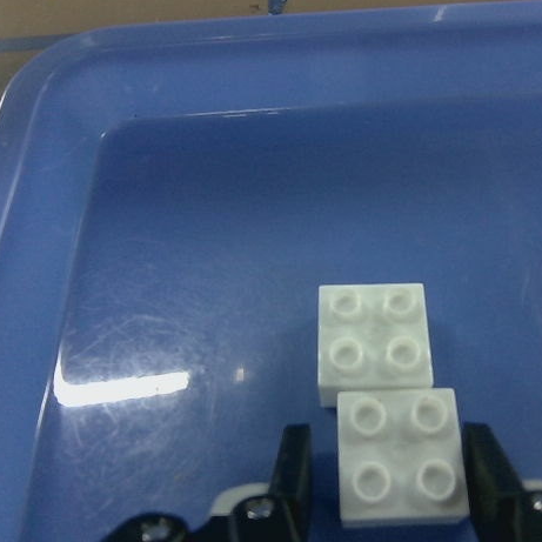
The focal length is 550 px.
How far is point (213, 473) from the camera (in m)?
0.158
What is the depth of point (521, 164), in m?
0.216
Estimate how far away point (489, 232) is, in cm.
20.0
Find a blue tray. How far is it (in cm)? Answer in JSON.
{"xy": [514, 156], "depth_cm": 21.8}
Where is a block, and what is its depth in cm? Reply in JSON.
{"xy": [402, 476], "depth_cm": 13.3}
